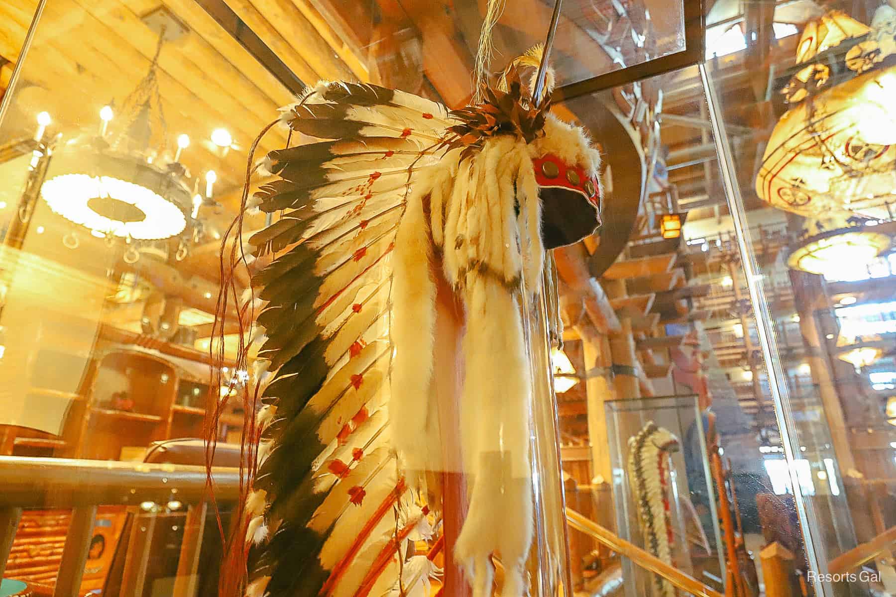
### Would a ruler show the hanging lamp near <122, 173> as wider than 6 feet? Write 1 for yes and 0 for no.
0

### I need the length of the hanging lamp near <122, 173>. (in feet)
4.1

